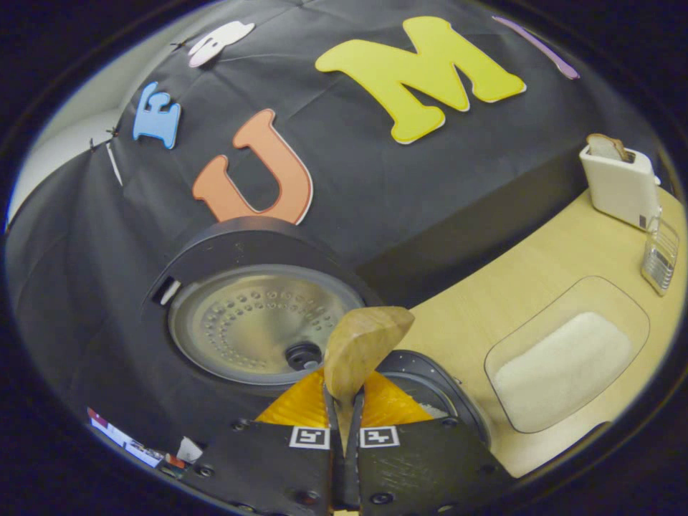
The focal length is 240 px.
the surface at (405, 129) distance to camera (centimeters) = 39
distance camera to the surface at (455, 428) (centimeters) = 6
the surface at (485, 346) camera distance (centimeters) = 33
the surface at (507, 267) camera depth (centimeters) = 42
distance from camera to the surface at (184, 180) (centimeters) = 51
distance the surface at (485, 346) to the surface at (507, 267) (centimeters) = 21
